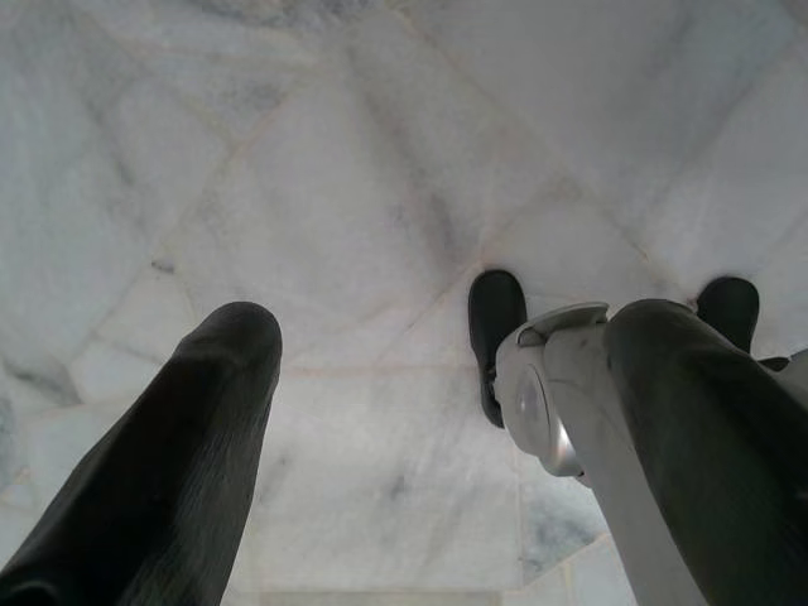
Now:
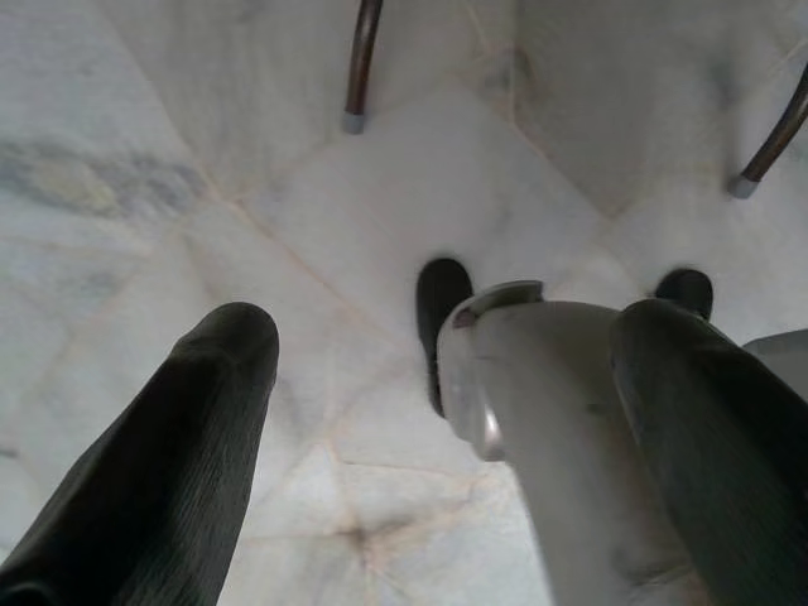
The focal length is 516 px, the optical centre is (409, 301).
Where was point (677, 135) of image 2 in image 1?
out of view
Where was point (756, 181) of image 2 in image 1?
out of view
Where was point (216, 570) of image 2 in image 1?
on the gripper
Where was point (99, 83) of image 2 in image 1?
out of view
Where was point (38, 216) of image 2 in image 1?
[207, 25]
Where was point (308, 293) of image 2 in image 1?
[472, 106]
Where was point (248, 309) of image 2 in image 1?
on the gripper
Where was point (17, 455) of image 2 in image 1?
[175, 269]
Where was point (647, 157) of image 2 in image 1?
out of view
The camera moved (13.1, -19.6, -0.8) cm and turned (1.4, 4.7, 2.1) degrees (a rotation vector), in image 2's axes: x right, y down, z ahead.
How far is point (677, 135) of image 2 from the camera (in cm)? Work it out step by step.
Same point in image 1: out of view, so can't triangulate
Depth ≈ 58.3 cm
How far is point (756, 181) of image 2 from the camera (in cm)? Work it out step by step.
Same point in image 1: out of view, so can't triangulate
Depth ≈ 56.3 cm
